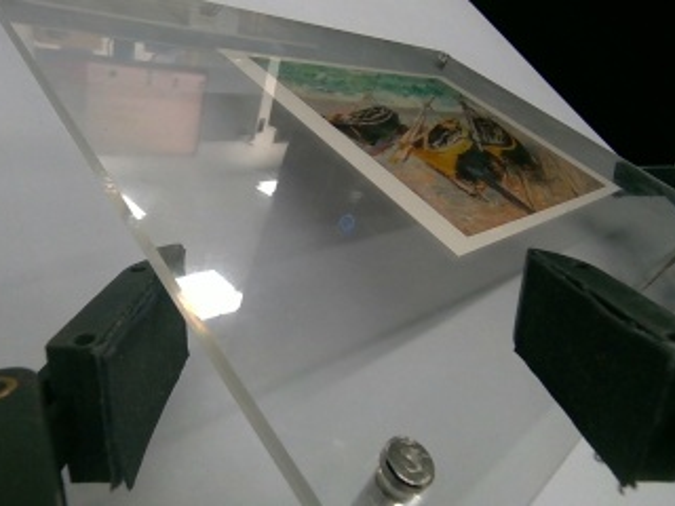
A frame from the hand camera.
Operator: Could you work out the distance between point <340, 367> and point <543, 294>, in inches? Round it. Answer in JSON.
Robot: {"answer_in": 3}
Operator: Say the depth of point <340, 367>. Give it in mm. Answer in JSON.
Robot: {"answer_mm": 153}
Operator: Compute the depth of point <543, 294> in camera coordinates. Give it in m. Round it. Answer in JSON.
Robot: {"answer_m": 0.09}
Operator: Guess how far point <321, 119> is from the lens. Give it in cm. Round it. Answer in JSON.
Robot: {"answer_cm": 17}
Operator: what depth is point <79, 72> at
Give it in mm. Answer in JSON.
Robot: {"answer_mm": 157}
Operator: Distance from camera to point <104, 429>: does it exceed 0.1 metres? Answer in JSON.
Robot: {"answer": false}
